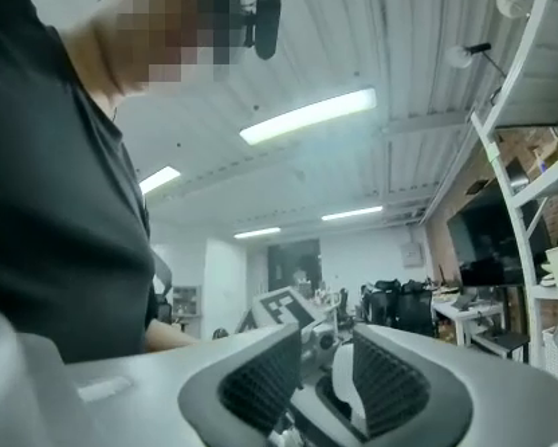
<question>which one closer to camera, pixel (239, 85) or pixel (211, 192)?</question>
<answer>pixel (239, 85)</answer>
<question>Between pixel (470, 159) and pixel (352, 116), what's the distance? [m]</question>
<answer>1.58</answer>
<question>how far away is pixel (352, 116) from the camera in this shot
[m]</question>
<answer>1.94</answer>
<question>So how far away from us is pixel (470, 159) in this picture? [m]</question>
<answer>1.71</answer>
<question>Measure pixel (211, 192) to pixel (239, 85), straight line. [m]</question>
<answer>2.25</answer>
